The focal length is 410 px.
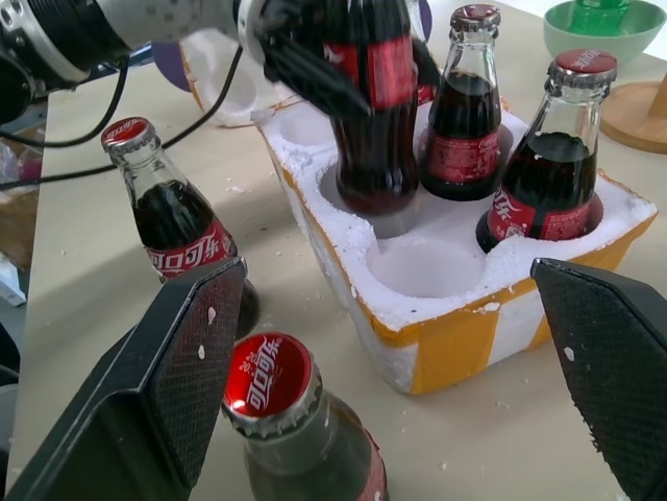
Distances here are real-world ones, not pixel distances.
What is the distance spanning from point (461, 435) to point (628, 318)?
0.21 metres

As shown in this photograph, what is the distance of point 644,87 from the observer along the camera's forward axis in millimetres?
475

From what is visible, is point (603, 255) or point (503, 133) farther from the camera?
point (503, 133)

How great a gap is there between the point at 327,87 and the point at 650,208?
0.19 metres

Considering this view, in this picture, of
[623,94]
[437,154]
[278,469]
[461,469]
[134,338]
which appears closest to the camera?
[134,338]

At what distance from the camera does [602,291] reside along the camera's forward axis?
0.08 m

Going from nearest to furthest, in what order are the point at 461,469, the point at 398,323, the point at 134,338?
the point at 134,338 < the point at 398,323 < the point at 461,469

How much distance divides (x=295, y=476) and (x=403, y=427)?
0.15 meters

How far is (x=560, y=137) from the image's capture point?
0.20m

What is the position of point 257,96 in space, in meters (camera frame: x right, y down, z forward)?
(-0.089, -0.191, 0.511)

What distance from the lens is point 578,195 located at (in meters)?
0.22

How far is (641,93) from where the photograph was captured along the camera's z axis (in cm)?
46.6

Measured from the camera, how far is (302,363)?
0.11 metres

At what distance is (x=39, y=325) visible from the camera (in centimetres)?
35.7

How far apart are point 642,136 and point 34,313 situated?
60.9cm

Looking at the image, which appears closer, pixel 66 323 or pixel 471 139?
pixel 471 139

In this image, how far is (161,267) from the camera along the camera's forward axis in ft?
0.86

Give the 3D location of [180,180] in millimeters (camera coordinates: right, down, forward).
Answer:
(-89, -42, 246)

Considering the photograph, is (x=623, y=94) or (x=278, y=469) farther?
(x=623, y=94)

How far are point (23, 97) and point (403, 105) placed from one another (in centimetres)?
25.4

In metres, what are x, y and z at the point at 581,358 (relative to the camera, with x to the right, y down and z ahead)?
(0.051, 0.022, 0.083)

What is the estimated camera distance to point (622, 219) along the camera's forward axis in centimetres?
22.4

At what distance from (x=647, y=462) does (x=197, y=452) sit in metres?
0.07
